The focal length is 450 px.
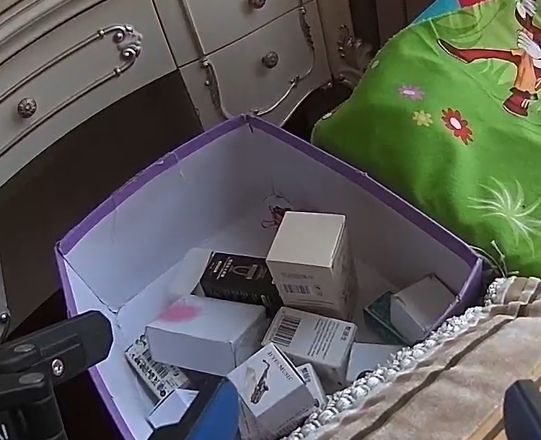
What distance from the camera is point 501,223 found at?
10.60 inches

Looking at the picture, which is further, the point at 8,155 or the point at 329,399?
the point at 8,155

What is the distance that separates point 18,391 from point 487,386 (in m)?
0.150

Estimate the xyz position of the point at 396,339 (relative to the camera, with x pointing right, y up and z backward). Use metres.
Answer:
(0.095, -0.091, -0.321)

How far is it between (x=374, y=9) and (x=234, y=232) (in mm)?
518

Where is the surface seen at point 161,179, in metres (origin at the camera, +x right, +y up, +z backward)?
(-0.112, 0.042, -0.444)

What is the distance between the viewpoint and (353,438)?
142 mm

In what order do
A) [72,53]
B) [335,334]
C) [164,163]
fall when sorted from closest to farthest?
[335,334] < [164,163] < [72,53]

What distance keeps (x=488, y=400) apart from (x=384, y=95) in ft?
0.953

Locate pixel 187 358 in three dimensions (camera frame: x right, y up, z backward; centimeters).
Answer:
(-7.3, -11.2, -35.3)

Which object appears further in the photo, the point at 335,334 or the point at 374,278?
the point at 374,278

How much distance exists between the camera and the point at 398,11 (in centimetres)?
71.2

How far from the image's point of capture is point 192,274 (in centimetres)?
43.8

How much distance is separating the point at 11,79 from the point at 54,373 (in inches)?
21.36

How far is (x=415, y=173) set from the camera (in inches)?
12.57

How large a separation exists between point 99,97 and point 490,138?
0.523 m

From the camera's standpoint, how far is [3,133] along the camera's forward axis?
1.758ft

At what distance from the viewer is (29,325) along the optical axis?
1.156 m

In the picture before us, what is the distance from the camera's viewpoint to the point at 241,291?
0.383 m

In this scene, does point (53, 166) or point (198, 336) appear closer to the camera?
point (198, 336)

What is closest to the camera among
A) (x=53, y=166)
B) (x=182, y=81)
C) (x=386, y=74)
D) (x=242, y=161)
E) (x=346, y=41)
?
(x=386, y=74)

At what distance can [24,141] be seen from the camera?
563 mm

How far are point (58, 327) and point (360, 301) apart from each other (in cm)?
28.5
